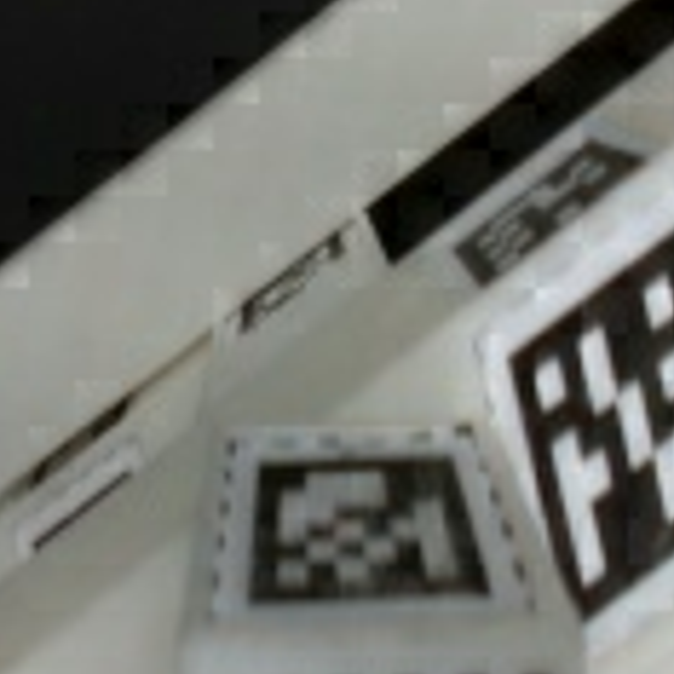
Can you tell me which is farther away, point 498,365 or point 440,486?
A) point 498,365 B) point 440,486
A) point 498,365
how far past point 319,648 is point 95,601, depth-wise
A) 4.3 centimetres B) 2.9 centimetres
A) 4.3 centimetres
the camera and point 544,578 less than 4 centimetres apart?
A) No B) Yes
A) No
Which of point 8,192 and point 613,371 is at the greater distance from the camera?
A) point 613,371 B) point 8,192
B) point 8,192
